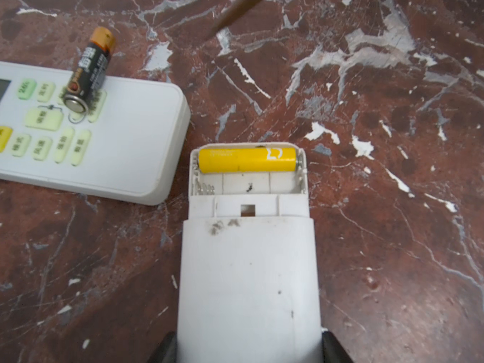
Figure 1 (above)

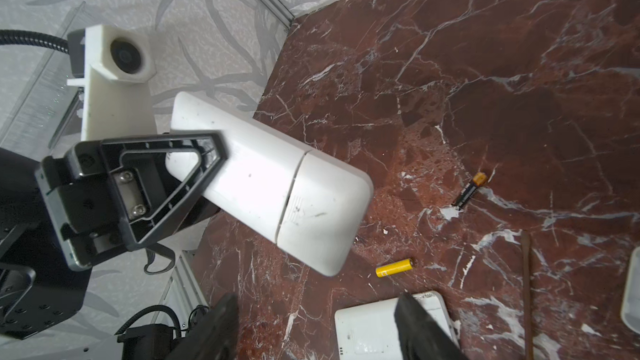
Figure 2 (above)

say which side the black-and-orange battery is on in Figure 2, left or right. right
